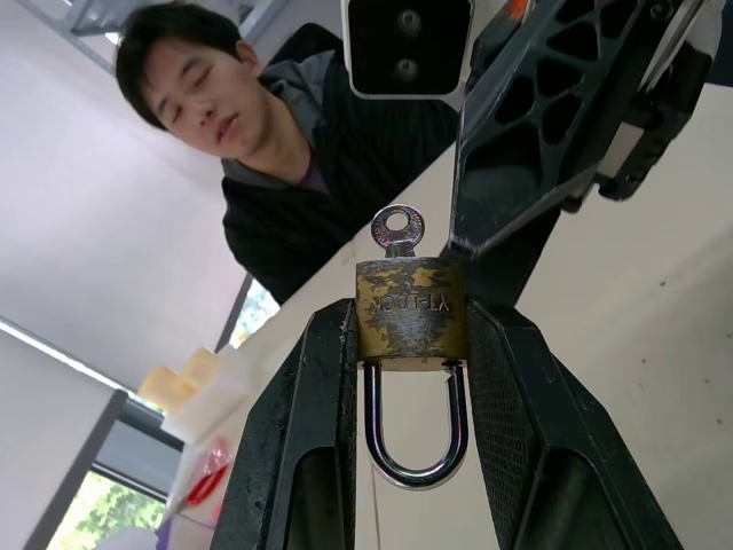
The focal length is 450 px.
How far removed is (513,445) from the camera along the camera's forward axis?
2.61 inches

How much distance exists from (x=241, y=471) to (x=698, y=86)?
115 millimetres

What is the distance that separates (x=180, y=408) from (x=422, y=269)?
60.1 centimetres

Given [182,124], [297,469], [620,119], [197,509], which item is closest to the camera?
[297,469]

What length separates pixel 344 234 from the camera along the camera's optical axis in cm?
82.6

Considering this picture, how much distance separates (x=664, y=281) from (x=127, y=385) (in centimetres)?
97.2

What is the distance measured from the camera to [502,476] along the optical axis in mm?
71

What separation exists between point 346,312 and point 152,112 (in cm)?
74.2

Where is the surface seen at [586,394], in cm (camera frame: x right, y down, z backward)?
(3.2, 1.7, -6.5)

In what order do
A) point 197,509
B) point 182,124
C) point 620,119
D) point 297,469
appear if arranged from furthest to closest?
point 182,124 > point 197,509 > point 620,119 > point 297,469

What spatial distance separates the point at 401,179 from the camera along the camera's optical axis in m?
0.800

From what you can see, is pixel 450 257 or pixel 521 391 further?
pixel 450 257

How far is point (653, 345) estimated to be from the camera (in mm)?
241

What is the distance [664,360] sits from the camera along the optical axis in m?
0.232

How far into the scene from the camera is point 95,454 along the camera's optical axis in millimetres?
778

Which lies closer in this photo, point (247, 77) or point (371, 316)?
point (371, 316)

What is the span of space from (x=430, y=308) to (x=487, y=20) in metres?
0.099

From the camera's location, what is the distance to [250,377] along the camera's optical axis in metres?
0.640

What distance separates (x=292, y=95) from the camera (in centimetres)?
80.0

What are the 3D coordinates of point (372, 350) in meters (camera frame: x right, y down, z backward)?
(0.001, 0.015, -0.095)

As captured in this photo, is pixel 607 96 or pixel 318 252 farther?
pixel 318 252

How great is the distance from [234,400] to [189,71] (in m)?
0.473

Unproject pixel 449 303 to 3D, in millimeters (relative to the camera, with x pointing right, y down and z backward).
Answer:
(17, 5, -95)
